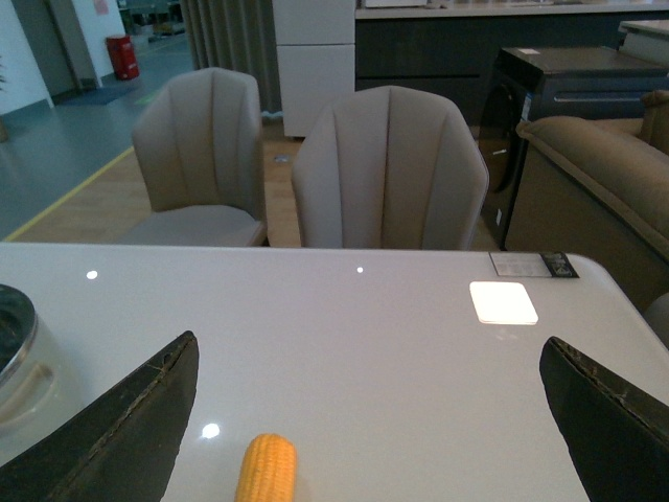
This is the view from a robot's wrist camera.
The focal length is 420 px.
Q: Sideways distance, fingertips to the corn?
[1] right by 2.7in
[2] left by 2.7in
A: 2
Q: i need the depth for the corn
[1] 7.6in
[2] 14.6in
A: 2
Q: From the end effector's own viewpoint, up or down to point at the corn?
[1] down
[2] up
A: 1
